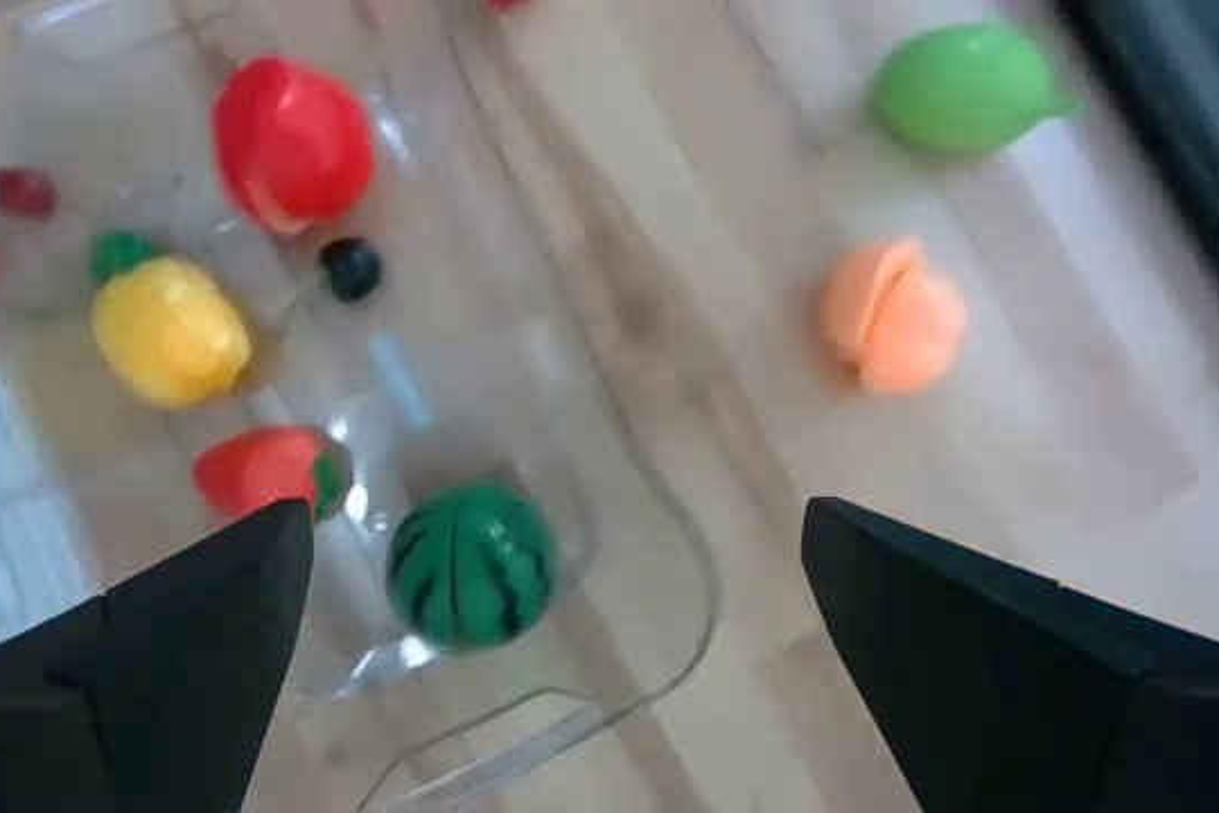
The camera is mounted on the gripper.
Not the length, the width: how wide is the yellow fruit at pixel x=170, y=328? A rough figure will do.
5 cm

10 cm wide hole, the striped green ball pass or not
yes

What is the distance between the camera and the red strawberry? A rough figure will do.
26 cm

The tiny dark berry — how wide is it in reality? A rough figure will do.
2 cm

